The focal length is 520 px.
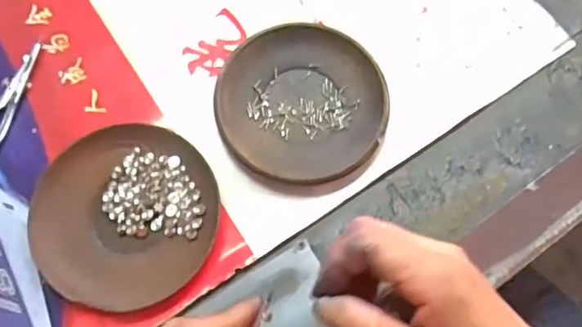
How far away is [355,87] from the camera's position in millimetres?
362

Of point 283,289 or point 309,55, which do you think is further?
point 309,55

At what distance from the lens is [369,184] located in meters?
0.346

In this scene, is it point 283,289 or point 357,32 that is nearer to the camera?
point 283,289

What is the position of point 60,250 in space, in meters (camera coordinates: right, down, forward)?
(-0.141, 0.053, 0.321)

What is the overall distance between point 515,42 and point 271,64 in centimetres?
18.0

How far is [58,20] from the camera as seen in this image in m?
0.384

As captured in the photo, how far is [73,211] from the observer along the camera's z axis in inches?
13.11

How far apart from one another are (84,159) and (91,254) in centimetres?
6.3

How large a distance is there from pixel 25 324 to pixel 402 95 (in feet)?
0.945

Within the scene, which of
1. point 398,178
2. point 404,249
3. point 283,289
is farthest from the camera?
point 398,178

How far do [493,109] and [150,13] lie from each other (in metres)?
0.257

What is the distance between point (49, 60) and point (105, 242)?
14.1cm

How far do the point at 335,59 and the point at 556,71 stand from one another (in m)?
0.163

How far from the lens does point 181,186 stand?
0.337 meters

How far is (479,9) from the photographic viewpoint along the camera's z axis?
0.394 metres

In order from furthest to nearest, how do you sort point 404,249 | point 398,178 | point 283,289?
point 398,178 > point 283,289 > point 404,249

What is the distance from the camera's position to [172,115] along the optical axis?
0.362m

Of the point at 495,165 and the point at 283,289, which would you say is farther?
the point at 495,165

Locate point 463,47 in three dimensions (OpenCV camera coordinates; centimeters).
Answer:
(12.7, -8.6, 38.7)

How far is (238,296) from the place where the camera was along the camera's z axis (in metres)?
0.324

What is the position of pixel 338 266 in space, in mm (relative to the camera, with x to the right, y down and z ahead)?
(23, 51, 256)

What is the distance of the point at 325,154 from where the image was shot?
347mm
